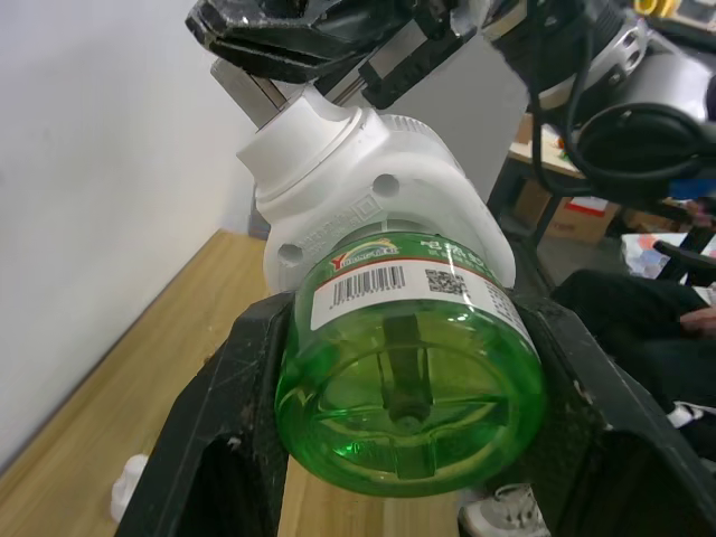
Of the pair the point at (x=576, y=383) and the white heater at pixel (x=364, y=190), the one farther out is the white heater at pixel (x=364, y=190).
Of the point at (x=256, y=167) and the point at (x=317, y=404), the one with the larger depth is the point at (x=256, y=167).
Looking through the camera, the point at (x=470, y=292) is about 67 millimetres away.
